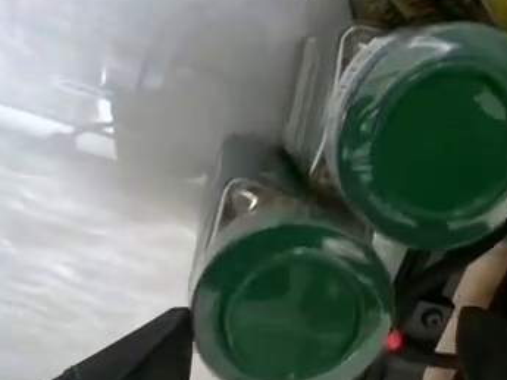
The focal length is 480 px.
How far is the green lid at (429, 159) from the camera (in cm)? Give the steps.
Real size ≈ 4.3 cm
Edge pixels: (391, 237), (494, 31)
Apparent size = sqrt((494 - 391)^2 + (237 - 31)^2) = 230 px
Depth = focal length * real size / apparent size = 480 * 4.3 / 230 = 9.0 cm
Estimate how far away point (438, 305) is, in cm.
21.2
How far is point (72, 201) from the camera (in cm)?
19.6
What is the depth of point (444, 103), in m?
0.090
